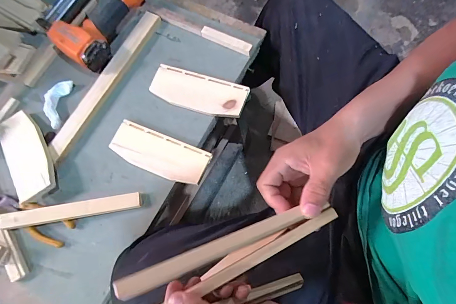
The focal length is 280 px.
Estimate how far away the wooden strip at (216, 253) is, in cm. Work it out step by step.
Opposite edges: (115, 294), (301, 213)
Actual span ≈ 20.3 cm
Span in the image = √((301 − 115)² + (294 − 213)²) = 203 px
Distance from the camera = focal length × actual span ÷ span in the image = 280 × 20.3 ÷ 203 = 28.0 cm
